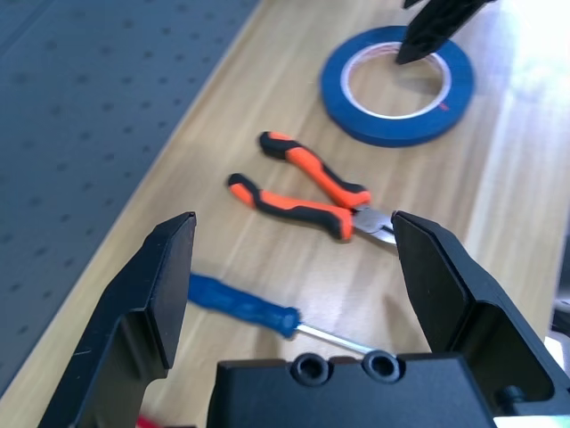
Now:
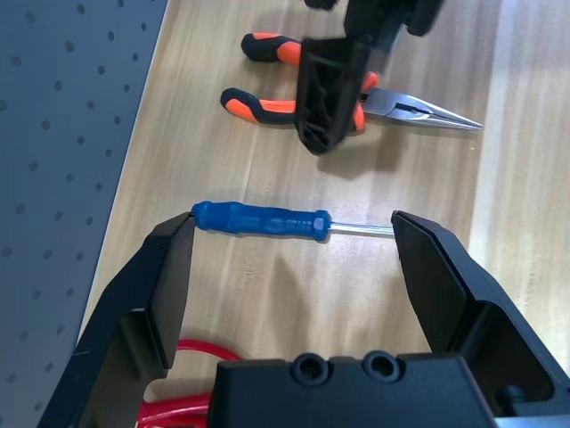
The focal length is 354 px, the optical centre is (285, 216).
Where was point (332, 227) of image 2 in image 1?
[299, 328]
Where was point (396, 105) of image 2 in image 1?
[382, 227]
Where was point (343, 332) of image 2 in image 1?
out of view
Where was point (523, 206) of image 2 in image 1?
hidden
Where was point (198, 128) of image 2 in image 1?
[199, 200]
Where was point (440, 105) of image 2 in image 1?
hidden
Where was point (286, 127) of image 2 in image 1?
[279, 220]
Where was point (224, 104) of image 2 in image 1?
[229, 186]
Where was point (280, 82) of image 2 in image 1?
[284, 180]
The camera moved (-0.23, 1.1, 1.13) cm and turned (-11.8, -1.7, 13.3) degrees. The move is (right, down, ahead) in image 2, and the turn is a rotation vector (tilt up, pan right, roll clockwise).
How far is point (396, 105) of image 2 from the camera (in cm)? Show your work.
Match in image 1: (382, 227)
Lens distortion: small
Corrected for the turn = (382, 227) rotated by (11.8, 1.7, -13.3) degrees = (387, 129)
Disparity in y = 129 - 105 = 24 px
Pixels from centre = 129 - 216 = -87 px
Depth = (focal length * move down - pixels from centre * move ahead) / disparity = (354 * 1.1 - (-87) * 1.13) / 24 = (389.4 - (-98.31)) / 24 = 487.71 / 24 = 20.3 cm
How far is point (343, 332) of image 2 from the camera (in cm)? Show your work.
Match in image 1: out of view, so can't triangulate
Depth by eye: about 20.1 cm
